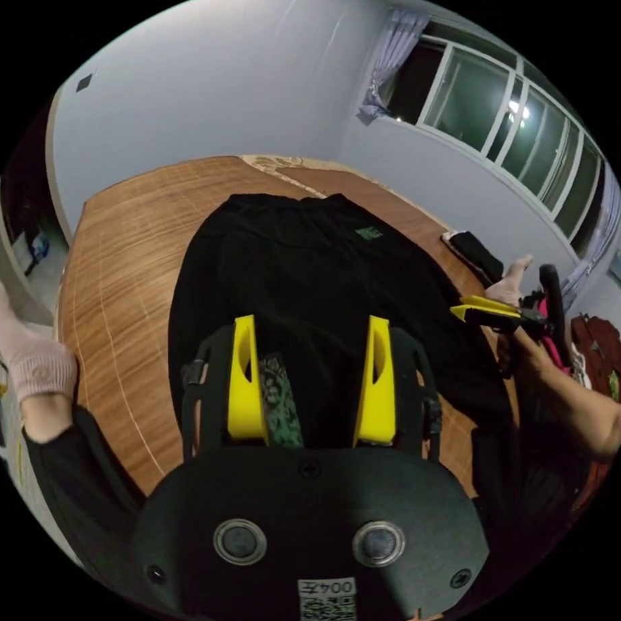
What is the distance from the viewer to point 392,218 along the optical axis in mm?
827

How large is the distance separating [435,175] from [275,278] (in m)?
2.411

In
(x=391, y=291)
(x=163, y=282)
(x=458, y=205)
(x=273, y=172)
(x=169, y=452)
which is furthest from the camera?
(x=458, y=205)

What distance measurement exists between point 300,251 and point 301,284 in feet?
0.350

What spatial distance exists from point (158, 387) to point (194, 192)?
70.7cm

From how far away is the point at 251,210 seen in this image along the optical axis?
48.4cm

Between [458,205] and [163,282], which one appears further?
[458,205]

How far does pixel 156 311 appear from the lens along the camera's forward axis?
0.269m

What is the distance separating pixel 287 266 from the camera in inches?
14.96

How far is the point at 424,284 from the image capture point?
0.491 metres

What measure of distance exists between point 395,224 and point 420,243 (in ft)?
0.482

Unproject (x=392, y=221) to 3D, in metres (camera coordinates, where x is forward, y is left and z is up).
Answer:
(0.793, -0.381, 0.417)

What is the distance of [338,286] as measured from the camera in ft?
1.244

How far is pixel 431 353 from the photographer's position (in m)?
0.348

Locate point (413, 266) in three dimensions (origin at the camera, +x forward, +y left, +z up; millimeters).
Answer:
(526, -314, 137)

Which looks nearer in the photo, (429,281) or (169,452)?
(169,452)

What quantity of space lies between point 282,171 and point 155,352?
1.111 m

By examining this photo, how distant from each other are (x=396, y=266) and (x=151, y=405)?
617 millimetres

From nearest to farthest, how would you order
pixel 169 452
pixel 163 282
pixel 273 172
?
pixel 169 452 → pixel 163 282 → pixel 273 172

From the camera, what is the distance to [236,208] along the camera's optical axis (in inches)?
18.70

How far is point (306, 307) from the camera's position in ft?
1.086

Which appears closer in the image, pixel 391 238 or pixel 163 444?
pixel 163 444

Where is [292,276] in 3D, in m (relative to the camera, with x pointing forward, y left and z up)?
(0.366, 0.035, 0.066)
